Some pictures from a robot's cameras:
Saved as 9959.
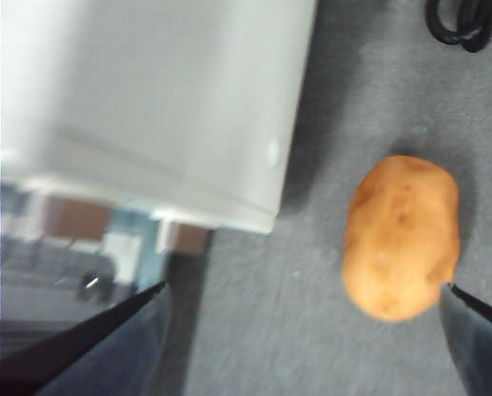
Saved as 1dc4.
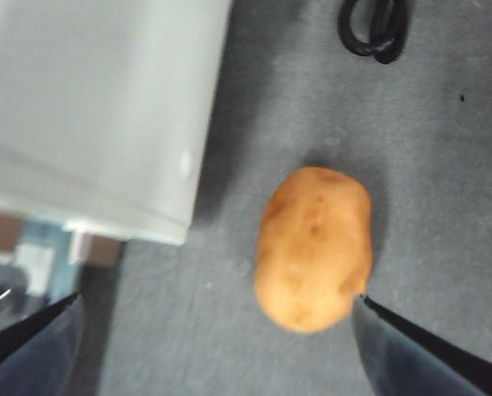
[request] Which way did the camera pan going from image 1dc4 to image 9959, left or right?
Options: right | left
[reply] left
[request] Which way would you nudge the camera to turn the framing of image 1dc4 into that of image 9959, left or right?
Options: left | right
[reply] left
